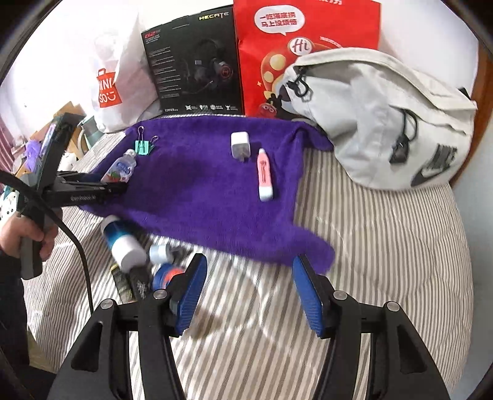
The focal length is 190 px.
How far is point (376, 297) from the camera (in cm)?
14.9
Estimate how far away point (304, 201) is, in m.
0.224
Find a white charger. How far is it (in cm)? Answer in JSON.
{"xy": [240, 145], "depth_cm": 25.1}
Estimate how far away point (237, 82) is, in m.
0.297
